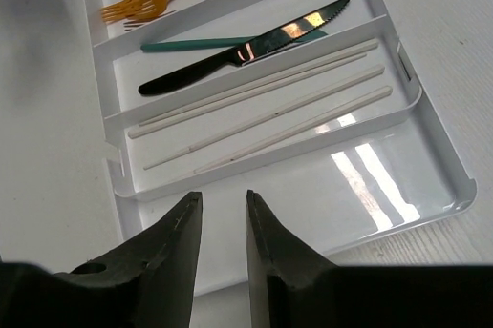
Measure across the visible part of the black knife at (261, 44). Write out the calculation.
Actual size ≈ 20.3 cm
Edges: (144, 95), (342, 10)
Apparent size = sqrt((342 - 144)^2 + (95 - 10)^2) = 215 px
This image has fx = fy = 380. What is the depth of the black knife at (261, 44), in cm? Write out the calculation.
Depth = focal length * actual size / apparent size = 380 * 20.3 / 215 = 35.9 cm
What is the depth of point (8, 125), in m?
0.423
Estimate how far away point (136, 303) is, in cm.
6.0
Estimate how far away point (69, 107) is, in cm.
40.5
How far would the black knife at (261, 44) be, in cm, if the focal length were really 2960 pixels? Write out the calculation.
Depth = focal length * actual size / apparent size = 2960 * 20.3 / 215 = 279.5 cm
